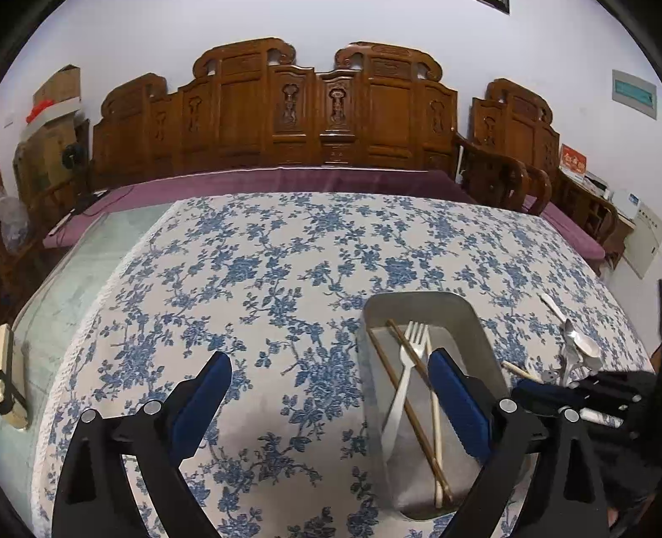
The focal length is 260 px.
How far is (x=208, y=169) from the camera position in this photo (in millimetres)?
1116

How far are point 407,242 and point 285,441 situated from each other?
1.172ft

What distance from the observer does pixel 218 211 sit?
0.506m

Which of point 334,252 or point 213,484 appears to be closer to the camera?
point 213,484

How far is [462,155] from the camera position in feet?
3.392

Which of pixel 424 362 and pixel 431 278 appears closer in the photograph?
pixel 424 362

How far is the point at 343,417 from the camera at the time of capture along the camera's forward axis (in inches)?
8.05

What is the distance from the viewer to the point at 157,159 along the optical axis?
1.068 meters

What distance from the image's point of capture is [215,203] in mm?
536

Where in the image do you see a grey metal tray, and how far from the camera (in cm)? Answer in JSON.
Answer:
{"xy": [478, 328], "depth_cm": 22.6}

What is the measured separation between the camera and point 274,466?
16.6 centimetres

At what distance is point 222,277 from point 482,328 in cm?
33.2

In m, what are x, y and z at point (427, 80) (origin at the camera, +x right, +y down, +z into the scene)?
(0.465, -0.924, 0.950)

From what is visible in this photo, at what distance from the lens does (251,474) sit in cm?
15.6

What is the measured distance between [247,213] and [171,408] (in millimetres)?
475

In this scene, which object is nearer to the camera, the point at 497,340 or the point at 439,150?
the point at 497,340

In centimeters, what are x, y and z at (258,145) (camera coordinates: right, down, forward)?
(-33.9, -58.5, 108.4)

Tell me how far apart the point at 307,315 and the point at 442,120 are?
1226 millimetres

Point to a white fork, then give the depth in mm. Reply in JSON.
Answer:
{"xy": [409, 366], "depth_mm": 241}
